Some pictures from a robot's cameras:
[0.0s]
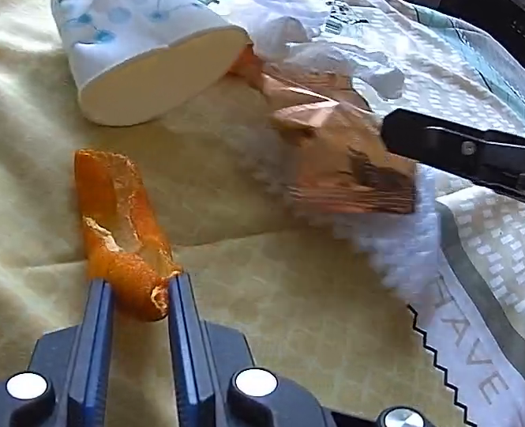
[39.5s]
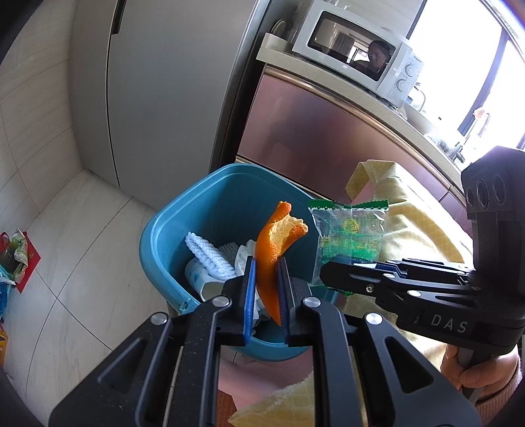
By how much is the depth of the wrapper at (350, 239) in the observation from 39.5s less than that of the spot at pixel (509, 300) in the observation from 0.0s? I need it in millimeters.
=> 119 mm
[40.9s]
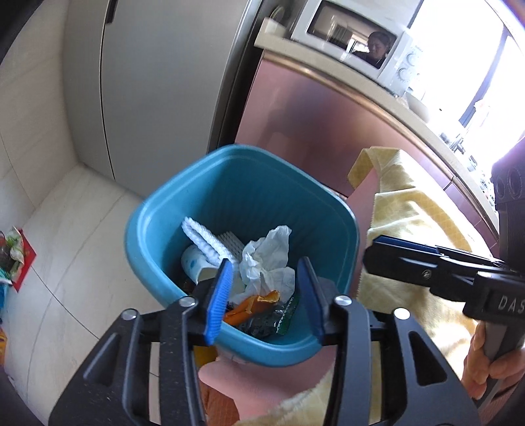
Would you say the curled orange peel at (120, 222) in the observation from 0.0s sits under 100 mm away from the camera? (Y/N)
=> N
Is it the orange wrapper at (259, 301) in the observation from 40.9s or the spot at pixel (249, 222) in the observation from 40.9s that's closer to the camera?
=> the orange wrapper at (259, 301) in the observation from 40.9s
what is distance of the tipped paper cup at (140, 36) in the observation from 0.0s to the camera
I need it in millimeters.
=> 191 mm
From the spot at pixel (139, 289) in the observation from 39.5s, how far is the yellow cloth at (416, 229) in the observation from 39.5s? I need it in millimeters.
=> 881 mm
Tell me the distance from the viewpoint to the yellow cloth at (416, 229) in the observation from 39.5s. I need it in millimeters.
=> 214 mm
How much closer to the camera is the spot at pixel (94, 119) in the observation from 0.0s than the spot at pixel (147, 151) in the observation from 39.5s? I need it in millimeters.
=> 433 mm
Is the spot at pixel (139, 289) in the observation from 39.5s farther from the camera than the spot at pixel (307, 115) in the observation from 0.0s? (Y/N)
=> Y
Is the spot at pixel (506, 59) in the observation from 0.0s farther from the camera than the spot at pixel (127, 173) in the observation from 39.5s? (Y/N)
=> N
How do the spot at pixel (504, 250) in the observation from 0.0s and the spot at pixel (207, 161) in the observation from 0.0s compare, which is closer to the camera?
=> the spot at pixel (207, 161) in the observation from 0.0s
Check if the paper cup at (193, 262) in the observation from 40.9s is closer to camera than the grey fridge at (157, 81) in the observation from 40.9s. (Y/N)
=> Y
